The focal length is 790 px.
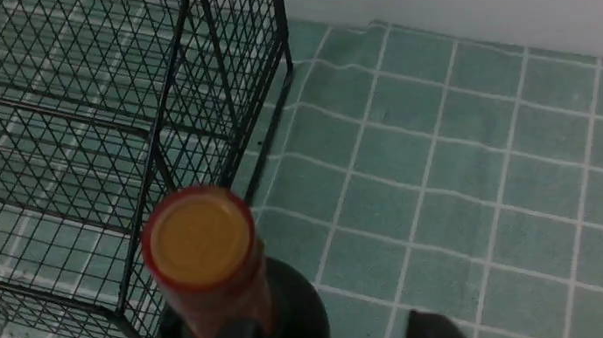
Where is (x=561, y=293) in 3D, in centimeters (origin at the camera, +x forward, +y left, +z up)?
(45.7, -14.9, -7.2)

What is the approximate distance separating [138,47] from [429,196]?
24.2 cm

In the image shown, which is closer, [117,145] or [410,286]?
[410,286]

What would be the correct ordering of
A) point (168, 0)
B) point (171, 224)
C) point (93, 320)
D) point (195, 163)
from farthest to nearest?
point (168, 0) → point (195, 163) → point (93, 320) → point (171, 224)

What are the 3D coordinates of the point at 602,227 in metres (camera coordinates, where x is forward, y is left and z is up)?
(0.475, -0.180, -0.035)

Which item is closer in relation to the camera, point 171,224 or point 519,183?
point 171,224

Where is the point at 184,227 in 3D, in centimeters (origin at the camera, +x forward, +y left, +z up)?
(20.2, 3.0, -1.5)

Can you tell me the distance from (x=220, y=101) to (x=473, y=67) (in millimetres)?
174

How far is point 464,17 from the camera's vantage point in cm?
53.8

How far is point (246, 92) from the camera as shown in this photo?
1.735 feet

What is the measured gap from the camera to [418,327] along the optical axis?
10.9 centimetres

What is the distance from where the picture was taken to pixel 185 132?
534 millimetres

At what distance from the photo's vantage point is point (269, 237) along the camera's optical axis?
0.49 metres

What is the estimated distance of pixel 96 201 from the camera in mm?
517

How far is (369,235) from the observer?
0.49 metres

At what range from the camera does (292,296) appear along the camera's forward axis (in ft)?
0.88

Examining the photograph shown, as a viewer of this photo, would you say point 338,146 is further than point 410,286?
Yes

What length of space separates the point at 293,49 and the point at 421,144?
12.1 cm

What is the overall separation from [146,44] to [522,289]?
0.32 metres

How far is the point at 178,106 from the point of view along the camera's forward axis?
548 millimetres

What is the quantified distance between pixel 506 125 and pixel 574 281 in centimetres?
11.3

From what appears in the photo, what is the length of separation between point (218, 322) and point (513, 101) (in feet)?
1.19

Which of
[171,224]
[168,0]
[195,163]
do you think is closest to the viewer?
[171,224]
